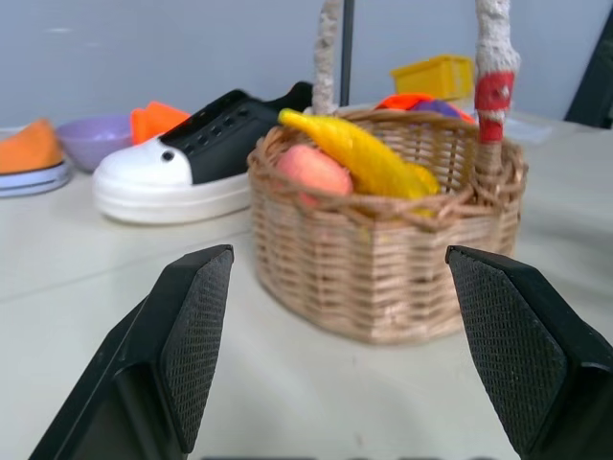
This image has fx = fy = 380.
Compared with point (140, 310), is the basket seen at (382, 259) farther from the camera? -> Yes.
